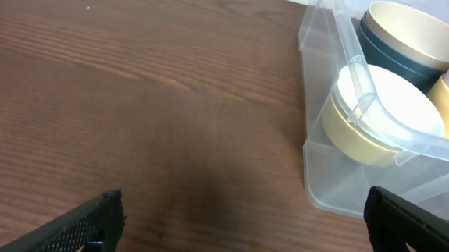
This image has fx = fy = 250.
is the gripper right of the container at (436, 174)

no

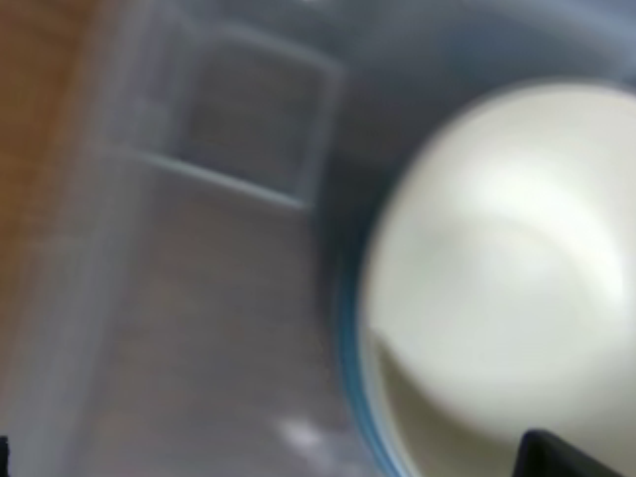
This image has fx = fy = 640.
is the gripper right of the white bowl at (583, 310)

no

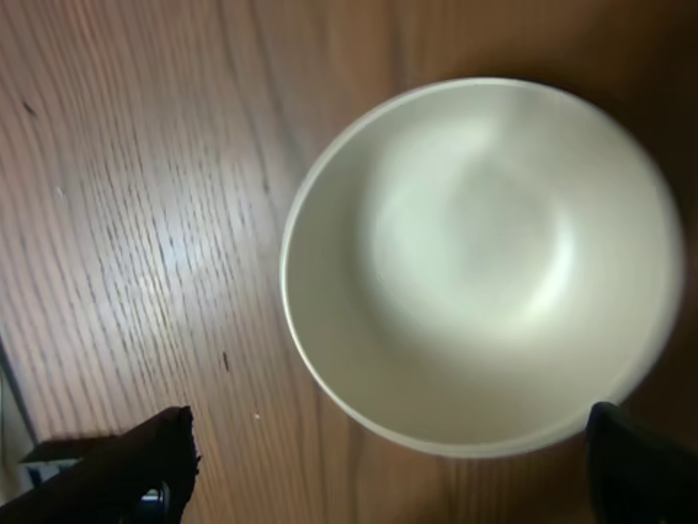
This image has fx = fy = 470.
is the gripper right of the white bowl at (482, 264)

no

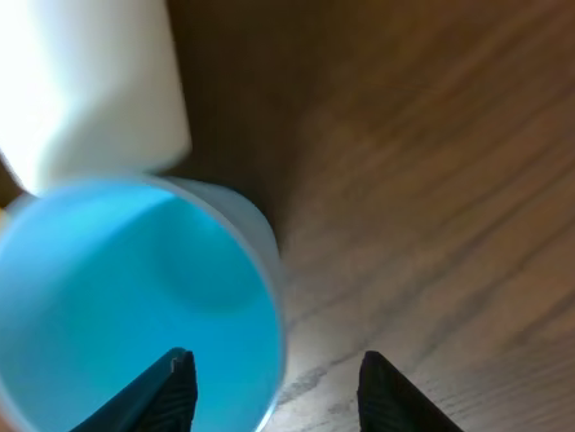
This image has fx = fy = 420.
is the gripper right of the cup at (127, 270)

yes

